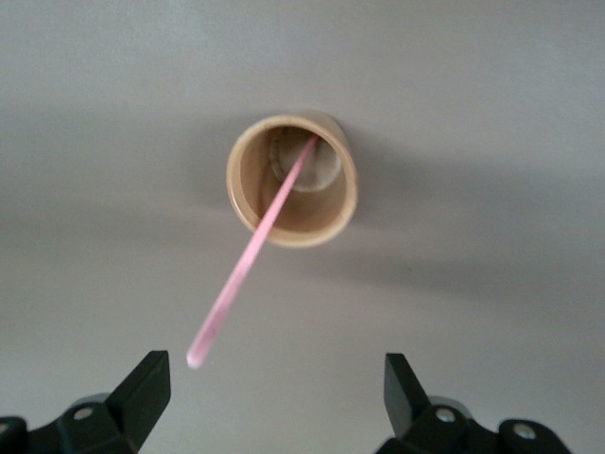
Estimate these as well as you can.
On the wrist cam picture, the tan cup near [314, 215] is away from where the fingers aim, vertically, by 0.06 m up.
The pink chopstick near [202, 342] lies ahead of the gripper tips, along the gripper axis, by 0.02 m.
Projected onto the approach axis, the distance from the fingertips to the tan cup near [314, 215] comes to 0.13 m.
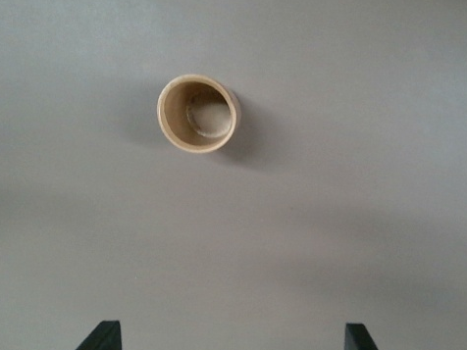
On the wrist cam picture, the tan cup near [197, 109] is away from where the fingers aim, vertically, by 0.13 m up.
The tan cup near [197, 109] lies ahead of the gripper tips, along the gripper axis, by 0.36 m.
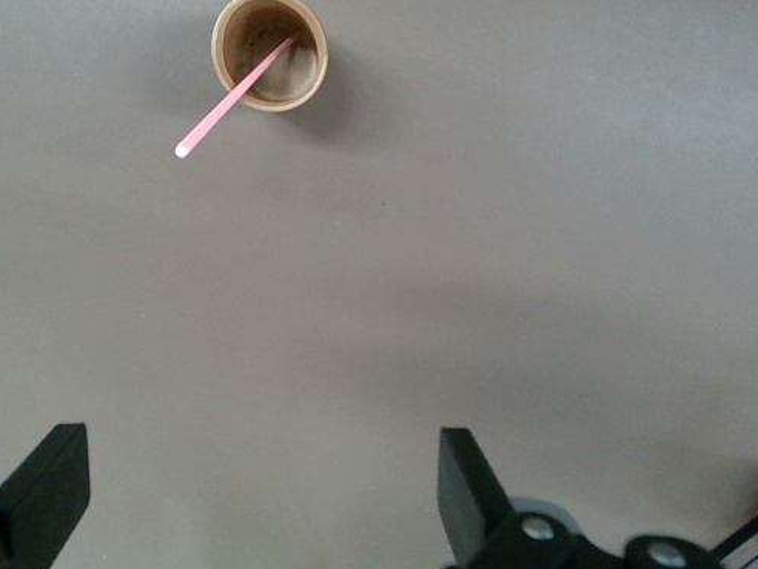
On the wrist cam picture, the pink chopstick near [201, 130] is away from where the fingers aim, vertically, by 0.09 m up.
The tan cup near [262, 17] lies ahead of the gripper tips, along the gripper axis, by 0.34 m.
